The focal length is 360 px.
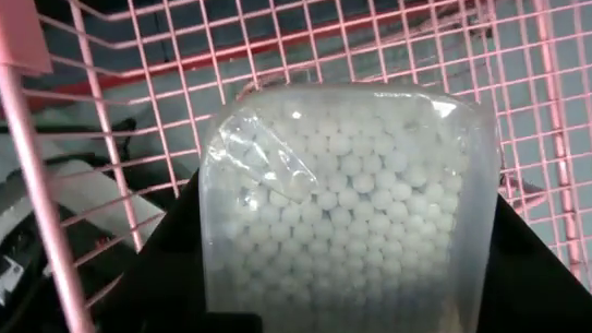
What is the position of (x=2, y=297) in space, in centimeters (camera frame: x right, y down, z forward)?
(-60.3, 26.9, 74.9)

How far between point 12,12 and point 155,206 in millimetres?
635

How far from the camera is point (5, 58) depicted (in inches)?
6.32

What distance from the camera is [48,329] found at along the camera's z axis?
670 mm

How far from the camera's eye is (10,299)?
74.7 cm

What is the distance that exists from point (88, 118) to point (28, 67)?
0.812m

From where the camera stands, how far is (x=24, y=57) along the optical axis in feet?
0.557

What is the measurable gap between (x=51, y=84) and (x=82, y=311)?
0.784m

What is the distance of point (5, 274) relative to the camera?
0.741 metres

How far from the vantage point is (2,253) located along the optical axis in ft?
2.403

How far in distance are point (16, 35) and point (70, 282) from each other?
119 millimetres

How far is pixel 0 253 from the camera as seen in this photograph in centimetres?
73.1

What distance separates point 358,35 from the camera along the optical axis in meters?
0.819

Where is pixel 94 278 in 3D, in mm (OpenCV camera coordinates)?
(-421, 235, 758)

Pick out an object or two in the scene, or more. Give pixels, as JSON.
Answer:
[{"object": "tub", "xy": [348, 213]}]
